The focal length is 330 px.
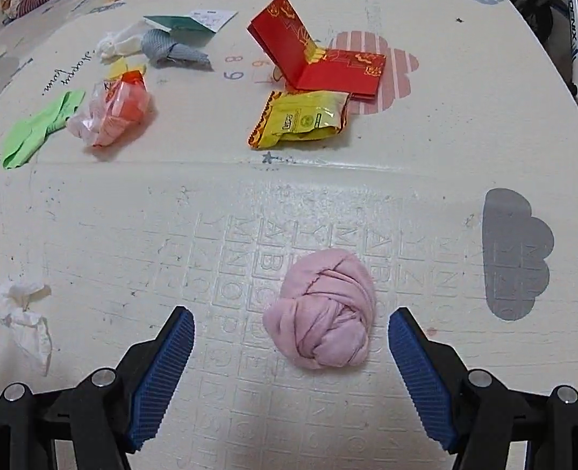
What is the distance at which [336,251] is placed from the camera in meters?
0.198

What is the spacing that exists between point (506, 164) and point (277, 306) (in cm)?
23.5

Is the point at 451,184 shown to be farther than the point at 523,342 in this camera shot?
Yes

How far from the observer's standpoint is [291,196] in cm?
25.5

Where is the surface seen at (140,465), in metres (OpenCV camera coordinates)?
(-0.111, 0.172, 0.184)

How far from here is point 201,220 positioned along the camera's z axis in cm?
25.6

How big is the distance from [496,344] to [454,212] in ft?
0.346

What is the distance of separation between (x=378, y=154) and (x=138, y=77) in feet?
0.861

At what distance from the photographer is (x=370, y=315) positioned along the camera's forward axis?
0.620 feet

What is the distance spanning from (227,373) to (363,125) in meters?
0.232

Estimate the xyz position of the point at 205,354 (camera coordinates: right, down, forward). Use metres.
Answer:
(-0.058, 0.083, 0.216)

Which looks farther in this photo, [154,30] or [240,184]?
[154,30]

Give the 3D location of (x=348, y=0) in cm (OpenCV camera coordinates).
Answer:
(8.8, -34.5, 39.4)

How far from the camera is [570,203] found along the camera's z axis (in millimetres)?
220

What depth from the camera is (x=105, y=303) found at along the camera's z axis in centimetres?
23.9

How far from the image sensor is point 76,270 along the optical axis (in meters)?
0.254

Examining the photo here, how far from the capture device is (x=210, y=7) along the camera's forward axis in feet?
1.384

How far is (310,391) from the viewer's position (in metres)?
0.199

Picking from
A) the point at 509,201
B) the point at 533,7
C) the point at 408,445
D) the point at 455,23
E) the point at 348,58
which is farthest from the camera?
the point at 533,7

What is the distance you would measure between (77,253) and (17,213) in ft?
0.435

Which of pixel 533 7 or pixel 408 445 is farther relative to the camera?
pixel 533 7

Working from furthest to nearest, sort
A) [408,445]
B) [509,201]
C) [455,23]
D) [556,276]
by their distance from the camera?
1. [455,23]
2. [509,201]
3. [556,276]
4. [408,445]

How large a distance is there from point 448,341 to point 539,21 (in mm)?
1213
